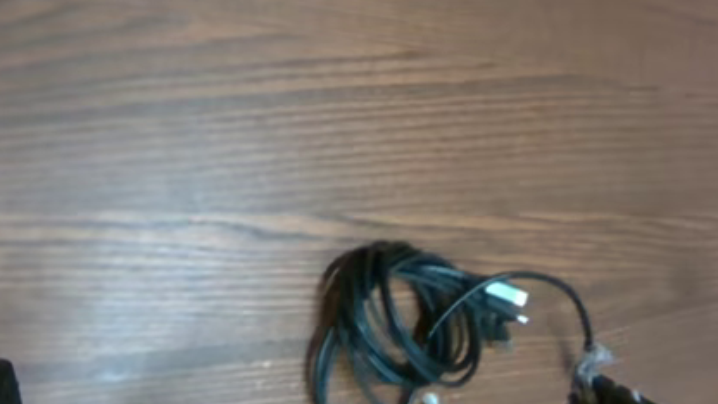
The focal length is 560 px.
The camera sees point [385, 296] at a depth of 314 mm.
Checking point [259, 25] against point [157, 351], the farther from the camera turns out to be point [259, 25].
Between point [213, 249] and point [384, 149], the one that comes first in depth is point [213, 249].
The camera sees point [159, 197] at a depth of 296 mm.
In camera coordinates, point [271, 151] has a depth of 336 mm.
